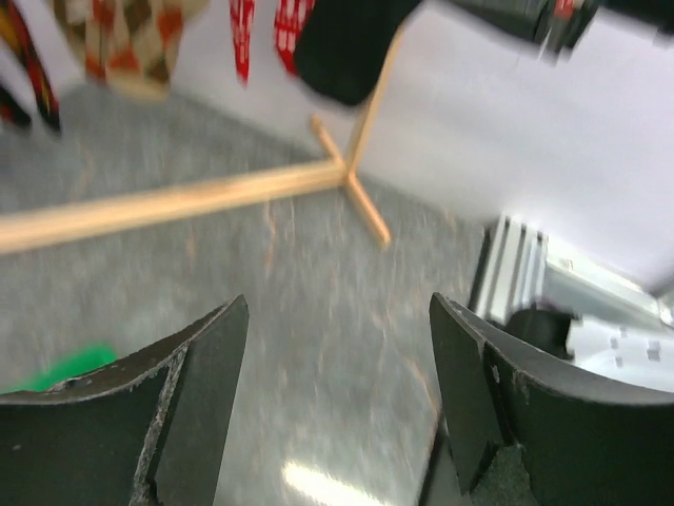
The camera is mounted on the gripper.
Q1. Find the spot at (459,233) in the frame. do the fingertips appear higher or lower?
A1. The fingertips are lower in the frame.

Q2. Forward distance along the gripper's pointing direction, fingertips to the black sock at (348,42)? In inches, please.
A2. Estimated 7.1 inches.

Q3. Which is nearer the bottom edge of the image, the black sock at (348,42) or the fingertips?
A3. The fingertips are nearer the bottom of the image than the black sock at (348,42).

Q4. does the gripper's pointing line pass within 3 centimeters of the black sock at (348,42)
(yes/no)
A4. Yes.

